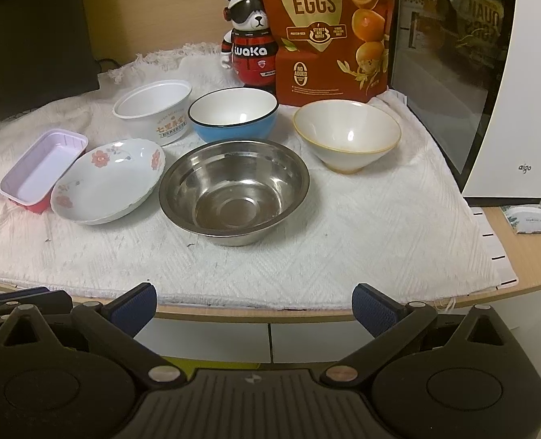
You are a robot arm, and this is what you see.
From where the camera is, is the steel bowl at (234, 192) the more distant one compared to the blue bowl at (232, 114)? Answer in JSON.
=> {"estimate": false}
From where this photo was taken, how far away is the spot at pixel (464, 37)? Give it in centimetres. Answer in JSON.
=> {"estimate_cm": 30}
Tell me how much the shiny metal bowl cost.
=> I can't tell what the metal bowl cost from a photo.
Depth-wise, the cream bowl at (347, 136) or the spot at pixel (248, 238): which comes first? Answer in JSON.
=> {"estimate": "spot at pixel (248, 238)"}
Estimate how far the steel bowl at (234, 192) lies from the blue bowl at (232, 114) in the physical scene. Give it in centimetres. Answer in JSON.
=> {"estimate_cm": 18}
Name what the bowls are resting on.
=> The bowls are resting on a white cloth that covers the table.
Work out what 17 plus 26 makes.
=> 17 plus 26 makes 43.
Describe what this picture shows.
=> Several bowls and dishes sit on a cloth-covered table, with a small dog figure and a brown bag behind them and black gripper fingers in the foreground.
